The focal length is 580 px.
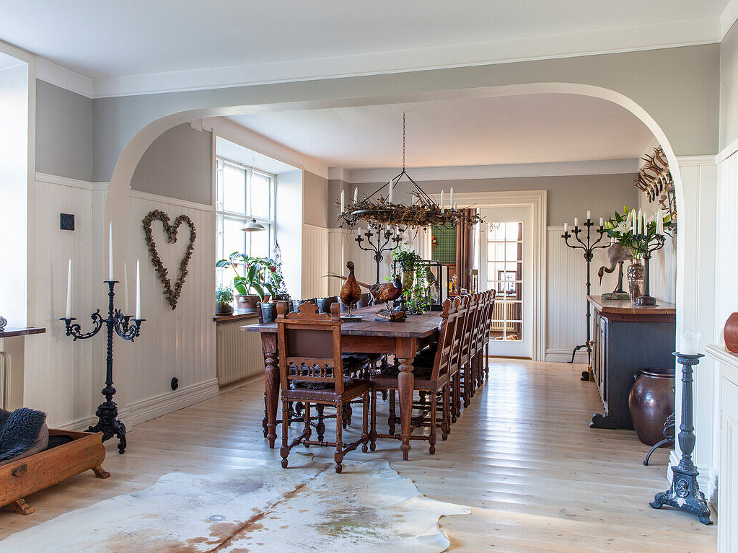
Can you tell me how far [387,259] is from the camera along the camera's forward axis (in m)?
8.42

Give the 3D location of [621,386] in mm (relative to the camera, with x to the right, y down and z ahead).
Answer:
(1915, 837, 4346)

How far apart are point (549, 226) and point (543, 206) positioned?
28 cm

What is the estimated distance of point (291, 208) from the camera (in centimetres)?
737

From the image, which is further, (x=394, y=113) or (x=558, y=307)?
(x=558, y=307)

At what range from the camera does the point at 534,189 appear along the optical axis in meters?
7.78

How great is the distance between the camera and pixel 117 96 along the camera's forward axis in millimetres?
4165

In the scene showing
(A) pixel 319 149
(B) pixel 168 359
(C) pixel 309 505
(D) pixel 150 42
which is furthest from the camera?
(A) pixel 319 149

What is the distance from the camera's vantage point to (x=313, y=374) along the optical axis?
350 cm

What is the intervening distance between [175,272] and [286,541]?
123 inches

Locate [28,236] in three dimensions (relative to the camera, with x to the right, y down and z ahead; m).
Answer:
(-2.15, -0.25, 3.66)

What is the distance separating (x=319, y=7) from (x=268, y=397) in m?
2.38

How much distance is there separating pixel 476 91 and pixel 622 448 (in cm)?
258

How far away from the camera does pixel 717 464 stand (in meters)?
2.96

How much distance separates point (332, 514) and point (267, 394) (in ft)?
3.80

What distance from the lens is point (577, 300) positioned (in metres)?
7.60

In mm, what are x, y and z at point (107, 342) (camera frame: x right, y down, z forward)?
(-1796, 452, 3989)

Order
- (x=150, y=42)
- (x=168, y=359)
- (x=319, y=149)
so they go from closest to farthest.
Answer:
(x=150, y=42), (x=168, y=359), (x=319, y=149)

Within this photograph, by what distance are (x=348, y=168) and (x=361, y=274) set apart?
1.55 metres

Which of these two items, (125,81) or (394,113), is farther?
(394,113)

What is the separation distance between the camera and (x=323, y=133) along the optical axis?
609cm

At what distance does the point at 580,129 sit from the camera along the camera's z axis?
5.79 metres

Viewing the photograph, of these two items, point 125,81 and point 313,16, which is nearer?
point 313,16
